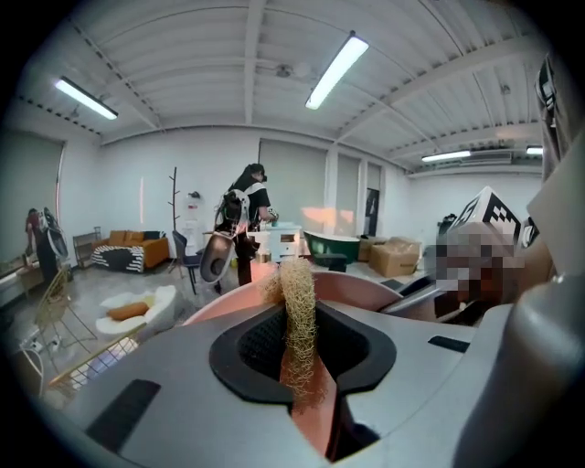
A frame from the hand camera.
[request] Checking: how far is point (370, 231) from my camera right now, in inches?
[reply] Maybe 153.2 inches.
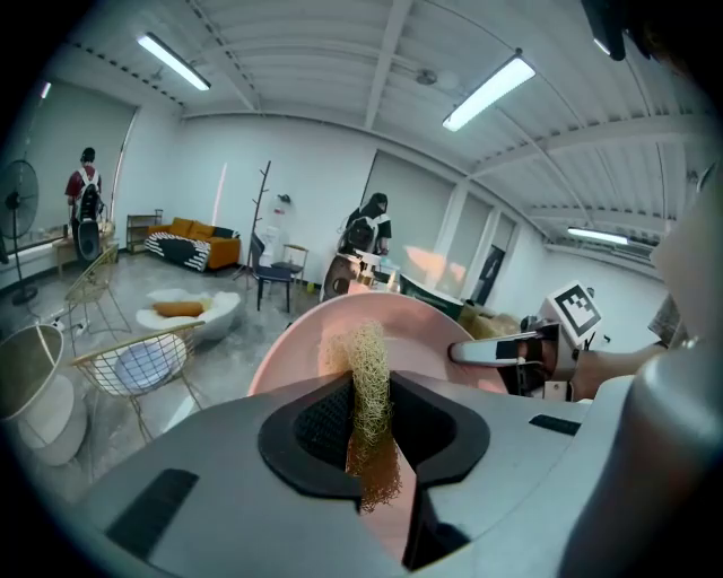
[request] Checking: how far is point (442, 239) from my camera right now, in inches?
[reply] Maybe 118.2 inches.
